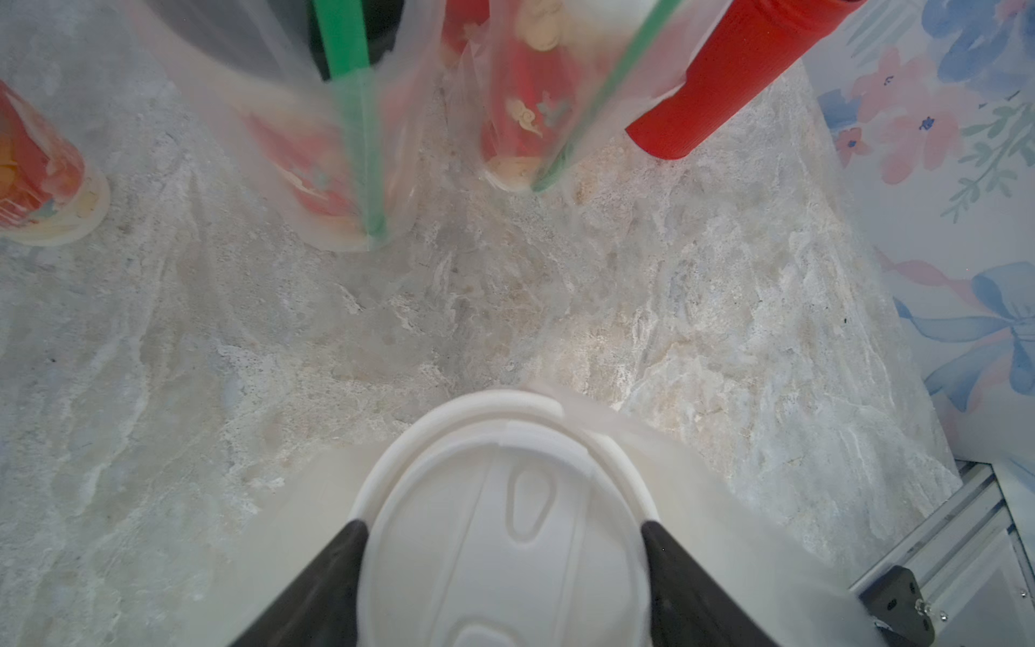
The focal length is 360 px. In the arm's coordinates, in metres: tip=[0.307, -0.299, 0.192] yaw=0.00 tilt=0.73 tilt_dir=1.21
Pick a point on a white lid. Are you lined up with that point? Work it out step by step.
White lid: pixel (504, 558)
Where the gripper would land if lowered vertically: (510, 534)
Gap right in the picture ≈ -0.005 m
Gap up in the picture ≈ -0.001 m
Picture right, in the arm's axes = (cos(yaw), sin(yaw)) = (cos(0.00), sin(0.00)) = (1.000, 0.000)
Picture up, in the arm's axes = (-sin(yaw), cos(yaw)) = (0.000, 1.000)
Move = gap right · picture right + gap up · picture up = -0.005 · (1.000, 0.000) + (-0.001) · (0.000, 1.000) = (-0.005, -0.001) m
Target = tip + move = (0.307, -0.299) + (-0.005, -0.001) = (0.302, -0.300) m
Length of the move = √((-0.005)² + (-0.001)²) = 0.005 m
Lined up (within 0.02 m)? 0.005 < 0.02, so yes
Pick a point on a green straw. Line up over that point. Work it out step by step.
Green straw: pixel (644, 43)
Where the gripper would land if lowered vertically: (510, 534)
Gap right in the picture ≈ 0.054 m
Gap up in the picture ≈ 0.159 m
Picture right, in the arm's axes = (cos(yaw), sin(yaw)) = (cos(0.00), sin(0.00)) = (1.000, 0.000)
Picture up, in the arm's axes = (-sin(yaw), cos(yaw)) = (0.000, 1.000)
Move = gap right · picture right + gap up · picture up = 0.054 · (1.000, 0.000) + 0.159 · (0.000, 1.000) = (0.054, 0.159) m
Target = tip + move = (0.307, -0.299) + (0.054, 0.159) = (0.361, -0.140) m
Length of the move = √(0.054² + 0.159²) = 0.168 m
Already lined up (within 0.02 m)? 0.168 ≥ 0.02, so no
